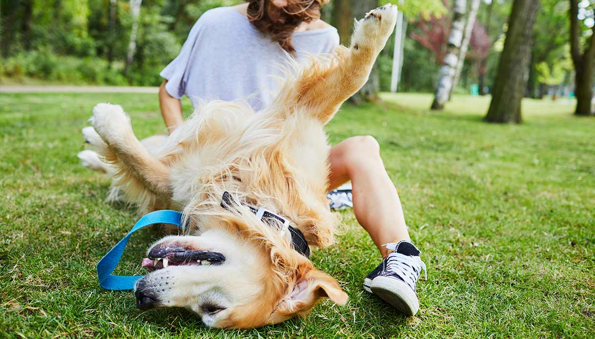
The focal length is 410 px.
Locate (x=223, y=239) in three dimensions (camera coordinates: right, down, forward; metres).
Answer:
(-0.37, 0.35, 2.01)

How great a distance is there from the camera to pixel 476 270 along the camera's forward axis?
2576 mm

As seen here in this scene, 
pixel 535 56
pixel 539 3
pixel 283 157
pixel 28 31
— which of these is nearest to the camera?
pixel 283 157

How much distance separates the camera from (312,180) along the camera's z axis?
2.32 metres

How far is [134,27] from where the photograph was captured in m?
20.0

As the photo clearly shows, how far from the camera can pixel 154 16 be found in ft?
65.6

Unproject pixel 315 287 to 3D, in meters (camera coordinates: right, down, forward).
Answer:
(0.08, 0.53, 1.82)

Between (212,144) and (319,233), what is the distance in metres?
0.87

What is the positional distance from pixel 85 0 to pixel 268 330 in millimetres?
18032

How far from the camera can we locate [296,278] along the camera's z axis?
1.96 m

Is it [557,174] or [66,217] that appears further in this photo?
[557,174]

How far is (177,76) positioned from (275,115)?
1055 millimetres

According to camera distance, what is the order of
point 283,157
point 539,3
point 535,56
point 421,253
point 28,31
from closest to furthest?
1. point 283,157
2. point 421,253
3. point 539,3
4. point 28,31
5. point 535,56

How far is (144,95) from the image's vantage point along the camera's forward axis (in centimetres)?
1339

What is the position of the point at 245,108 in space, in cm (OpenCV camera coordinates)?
(-35, -41, 271)

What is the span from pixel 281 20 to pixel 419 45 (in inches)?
1696

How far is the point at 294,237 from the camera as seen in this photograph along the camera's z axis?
2.08 m

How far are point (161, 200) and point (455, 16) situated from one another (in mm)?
12914

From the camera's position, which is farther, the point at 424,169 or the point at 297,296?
the point at 424,169

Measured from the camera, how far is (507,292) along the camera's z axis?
2.33 meters

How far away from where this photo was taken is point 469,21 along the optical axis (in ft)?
52.2

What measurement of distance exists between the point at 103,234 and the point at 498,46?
44.3 meters

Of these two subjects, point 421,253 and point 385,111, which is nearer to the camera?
point 421,253
